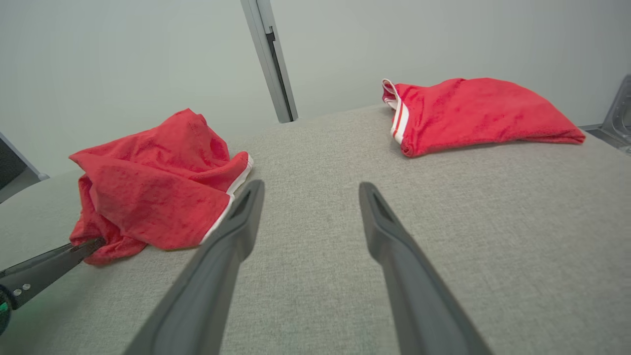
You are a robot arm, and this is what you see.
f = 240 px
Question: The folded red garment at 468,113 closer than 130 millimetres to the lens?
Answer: nope

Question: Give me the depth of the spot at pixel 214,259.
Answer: 7 centimetres

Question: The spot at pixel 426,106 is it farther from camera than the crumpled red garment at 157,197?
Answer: yep

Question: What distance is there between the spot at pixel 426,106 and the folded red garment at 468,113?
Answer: 5 centimetres

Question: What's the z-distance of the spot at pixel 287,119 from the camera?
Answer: 75 centimetres

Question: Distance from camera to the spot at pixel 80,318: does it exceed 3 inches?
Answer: yep

